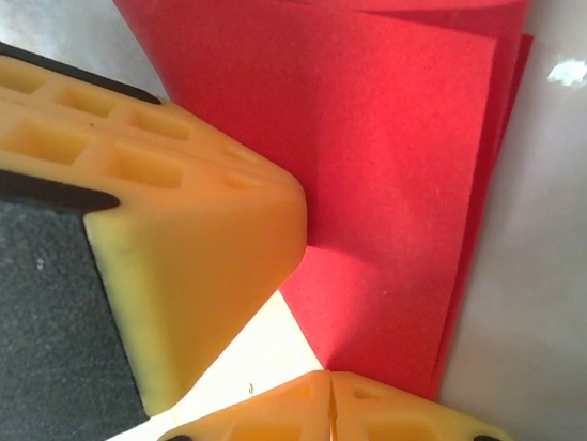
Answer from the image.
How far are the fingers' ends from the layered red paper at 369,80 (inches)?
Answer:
2.6in
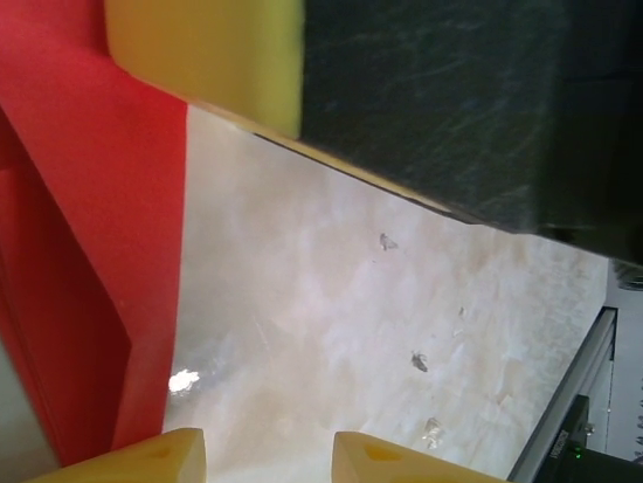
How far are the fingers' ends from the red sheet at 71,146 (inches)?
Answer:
2.7in
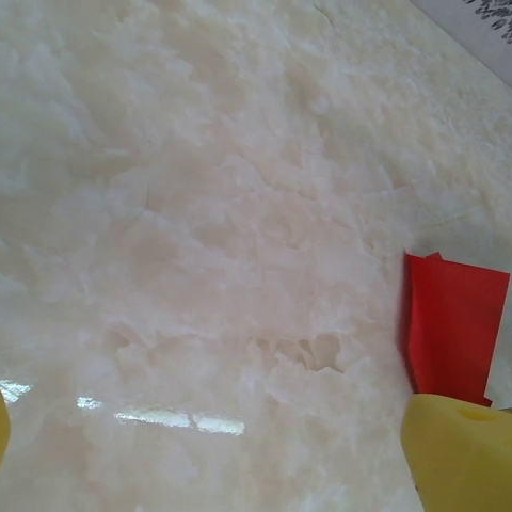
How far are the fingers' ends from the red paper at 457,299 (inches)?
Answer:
12.3in
